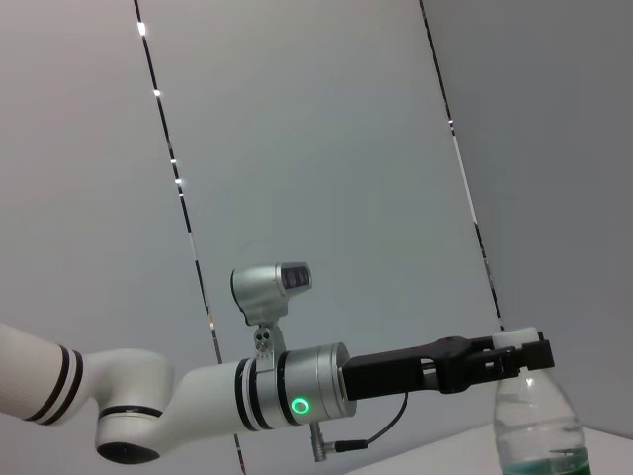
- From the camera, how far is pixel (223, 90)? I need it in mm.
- 825 millimeters
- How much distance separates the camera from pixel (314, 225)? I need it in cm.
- 83.2 centimeters
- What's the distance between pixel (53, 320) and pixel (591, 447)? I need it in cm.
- 65.4 centimeters
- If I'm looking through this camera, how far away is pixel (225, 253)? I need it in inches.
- 31.7 inches
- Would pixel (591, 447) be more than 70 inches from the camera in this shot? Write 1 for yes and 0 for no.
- 0
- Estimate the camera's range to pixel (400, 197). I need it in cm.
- 86.2 centimeters
